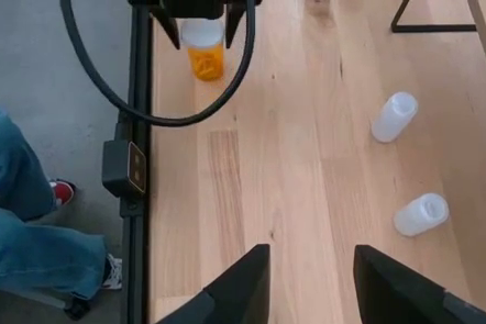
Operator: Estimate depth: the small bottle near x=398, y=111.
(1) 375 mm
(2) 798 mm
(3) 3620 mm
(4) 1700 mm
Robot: (1)
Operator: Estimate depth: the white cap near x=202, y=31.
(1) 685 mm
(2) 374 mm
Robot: (2)
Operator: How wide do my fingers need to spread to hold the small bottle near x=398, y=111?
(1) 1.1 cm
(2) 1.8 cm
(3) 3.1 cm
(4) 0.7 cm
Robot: (3)
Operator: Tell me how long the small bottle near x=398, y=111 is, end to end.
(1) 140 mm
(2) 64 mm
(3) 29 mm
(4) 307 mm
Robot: (2)
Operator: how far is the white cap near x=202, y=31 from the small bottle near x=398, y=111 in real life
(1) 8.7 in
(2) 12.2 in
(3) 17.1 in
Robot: (1)
